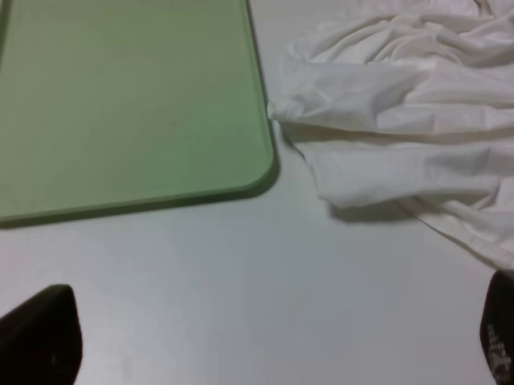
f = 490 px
Along the tool axis, the white cloth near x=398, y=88 sits beyond the tool tip by 34.1 centimeters.
The white cloth lies to the gripper's right.
Moving straight along its axis, the tool tip reaches the level of the light-green tray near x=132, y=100 after 33.9 centimeters.
